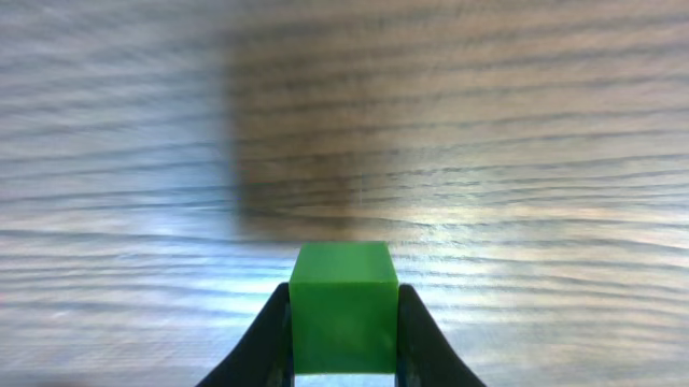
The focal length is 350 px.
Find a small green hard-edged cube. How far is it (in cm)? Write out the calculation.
Location: (342, 281)
Endpoints: (292, 308), (396, 307)
Span in the image = sqrt((396 - 292)^2 + (308 - 307)^2) = 104 px
True span: about 2.6 cm
Depth = focal length * true span / span in the image = 350 * 2.6 / 104 = 8.8 cm
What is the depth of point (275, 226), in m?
0.137
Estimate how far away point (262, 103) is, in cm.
12.5
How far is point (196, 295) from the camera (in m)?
0.144
